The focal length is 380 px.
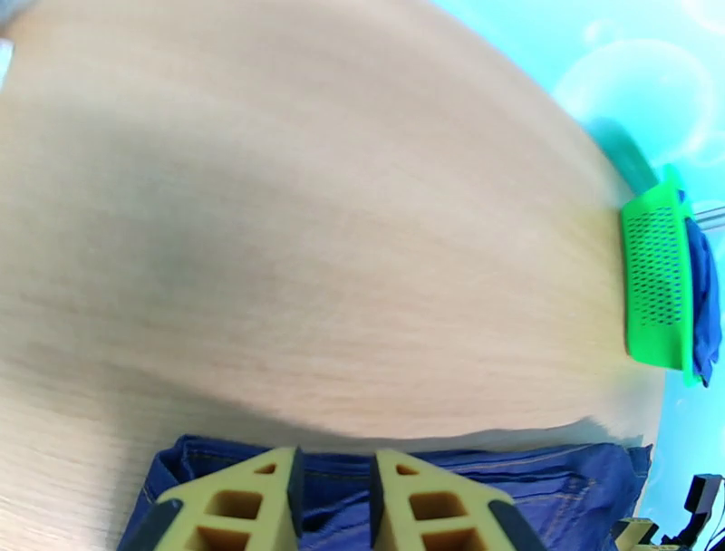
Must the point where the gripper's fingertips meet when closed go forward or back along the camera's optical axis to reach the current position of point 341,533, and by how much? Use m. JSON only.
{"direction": "forward", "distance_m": 0.048}

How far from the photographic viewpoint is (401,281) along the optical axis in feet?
0.608

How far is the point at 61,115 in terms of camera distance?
115 mm

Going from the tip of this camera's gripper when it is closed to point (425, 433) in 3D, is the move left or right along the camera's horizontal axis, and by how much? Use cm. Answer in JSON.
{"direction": "right", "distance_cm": 4.1}

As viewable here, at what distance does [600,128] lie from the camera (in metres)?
0.388

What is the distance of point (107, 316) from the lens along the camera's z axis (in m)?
0.120

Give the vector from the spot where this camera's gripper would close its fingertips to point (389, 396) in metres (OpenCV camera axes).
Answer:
(0.021, 0.007, 0.083)

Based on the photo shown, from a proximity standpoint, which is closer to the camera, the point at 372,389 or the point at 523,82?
the point at 372,389

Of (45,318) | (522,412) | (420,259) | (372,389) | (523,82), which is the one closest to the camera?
(45,318)

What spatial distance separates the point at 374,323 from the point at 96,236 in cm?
12.6

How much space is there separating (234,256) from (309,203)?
4.2cm

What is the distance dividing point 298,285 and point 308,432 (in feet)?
0.207

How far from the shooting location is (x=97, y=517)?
0.334 ft

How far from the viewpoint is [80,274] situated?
116 mm

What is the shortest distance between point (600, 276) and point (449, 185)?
0.227 metres

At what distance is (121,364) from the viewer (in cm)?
12.0

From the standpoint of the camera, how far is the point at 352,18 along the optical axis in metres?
0.199

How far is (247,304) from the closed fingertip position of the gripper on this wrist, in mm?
79

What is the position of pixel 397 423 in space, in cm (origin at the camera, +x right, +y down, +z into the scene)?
(2.7, 7.0, 17.4)

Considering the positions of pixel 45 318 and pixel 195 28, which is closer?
pixel 45 318

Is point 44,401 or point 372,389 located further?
point 372,389

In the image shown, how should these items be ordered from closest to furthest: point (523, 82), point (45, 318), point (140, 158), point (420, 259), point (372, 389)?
point (45, 318) < point (140, 158) < point (372, 389) < point (420, 259) < point (523, 82)

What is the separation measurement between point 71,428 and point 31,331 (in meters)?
0.039

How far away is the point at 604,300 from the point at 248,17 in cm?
38.7

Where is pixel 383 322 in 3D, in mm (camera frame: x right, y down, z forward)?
(20, 20, 177)

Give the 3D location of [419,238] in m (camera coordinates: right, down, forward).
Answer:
(0.041, -0.021, 0.195)

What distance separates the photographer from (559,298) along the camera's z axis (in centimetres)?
26.0
